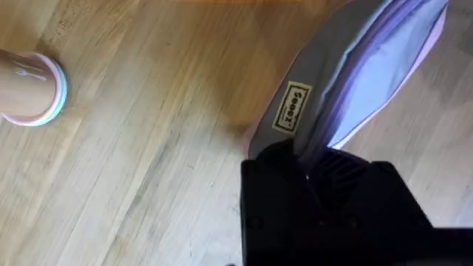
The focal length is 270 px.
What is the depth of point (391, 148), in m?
0.25
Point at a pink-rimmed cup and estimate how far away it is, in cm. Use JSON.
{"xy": [29, 89], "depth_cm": 25.6}
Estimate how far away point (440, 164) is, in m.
0.24
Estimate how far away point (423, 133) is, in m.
0.25
